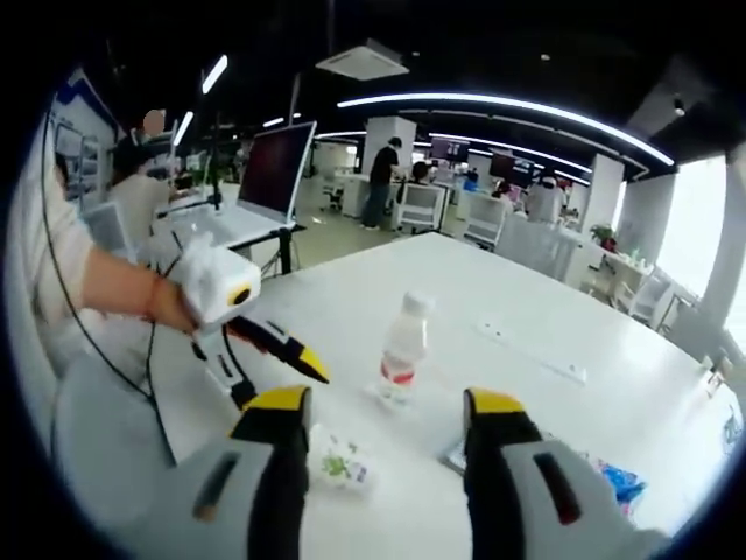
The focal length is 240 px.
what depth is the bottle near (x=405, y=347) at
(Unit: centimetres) About 25.4 cm.
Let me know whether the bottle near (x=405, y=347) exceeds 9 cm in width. No.
